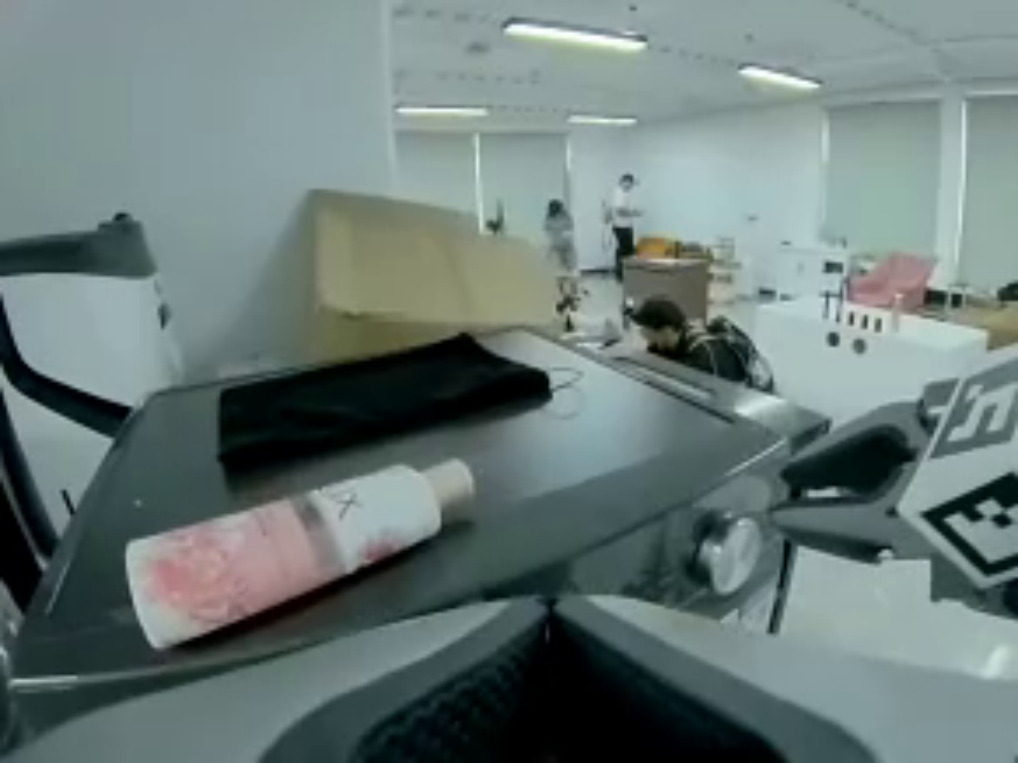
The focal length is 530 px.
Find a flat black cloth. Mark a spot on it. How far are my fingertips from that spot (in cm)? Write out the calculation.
Where the fingertips would meet: at (566, 588), depth ≈ 11.0 cm
Flat black cloth: at (383, 400), depth ≈ 54.7 cm
Forward = object depth − fingertip depth = 54.7 − 11.0 = 43.7 cm
Right of the fingertips ≈ -16.4 cm
Down from the fingertips ≈ 0.5 cm
Total distance = √(forward² + right² + down²) = √(43.7² + (-16.4)² + 0.5²) = 46.7 cm
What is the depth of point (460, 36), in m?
4.046
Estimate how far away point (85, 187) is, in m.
1.128
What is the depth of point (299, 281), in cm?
153.0
